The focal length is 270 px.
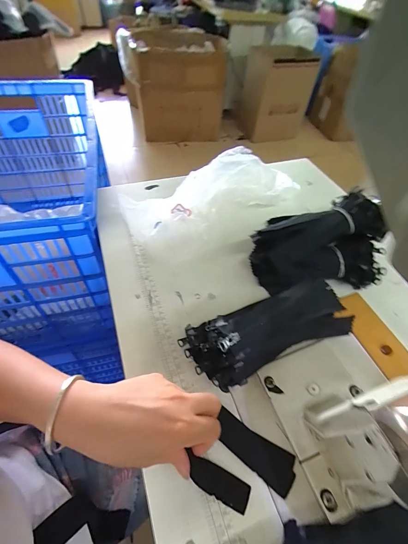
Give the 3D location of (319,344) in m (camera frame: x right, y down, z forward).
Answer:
(0.148, 0.093, 0.345)

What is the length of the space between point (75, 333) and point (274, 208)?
596mm

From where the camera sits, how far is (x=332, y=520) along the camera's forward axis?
0.245 m

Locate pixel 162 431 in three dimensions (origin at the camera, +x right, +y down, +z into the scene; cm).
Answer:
(-3.5, 13.3, 22.4)

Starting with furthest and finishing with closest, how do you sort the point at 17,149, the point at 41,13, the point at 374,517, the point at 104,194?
the point at 41,13, the point at 17,149, the point at 104,194, the point at 374,517

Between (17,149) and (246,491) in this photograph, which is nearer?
(246,491)

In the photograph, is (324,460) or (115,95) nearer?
(324,460)

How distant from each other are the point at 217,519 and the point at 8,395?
0.227 m

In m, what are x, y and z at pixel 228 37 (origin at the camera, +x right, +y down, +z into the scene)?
(0.173, -1.671, 1.912)

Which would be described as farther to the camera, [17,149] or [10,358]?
[17,149]

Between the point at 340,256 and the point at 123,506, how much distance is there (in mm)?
499

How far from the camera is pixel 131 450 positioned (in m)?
0.221

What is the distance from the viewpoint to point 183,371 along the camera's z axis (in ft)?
1.114

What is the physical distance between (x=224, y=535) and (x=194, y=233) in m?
0.380

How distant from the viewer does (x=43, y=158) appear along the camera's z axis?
3.090 feet

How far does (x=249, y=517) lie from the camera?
25.5cm

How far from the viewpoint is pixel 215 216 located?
489 mm

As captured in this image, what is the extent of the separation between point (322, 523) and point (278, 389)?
0.118 metres

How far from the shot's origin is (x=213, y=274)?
0.435 meters

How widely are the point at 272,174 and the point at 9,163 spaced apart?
35.55 inches

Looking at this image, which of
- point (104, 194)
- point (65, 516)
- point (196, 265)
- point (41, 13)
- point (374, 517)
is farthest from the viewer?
point (41, 13)

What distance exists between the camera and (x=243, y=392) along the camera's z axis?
32.5cm

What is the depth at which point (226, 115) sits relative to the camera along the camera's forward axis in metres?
2.203
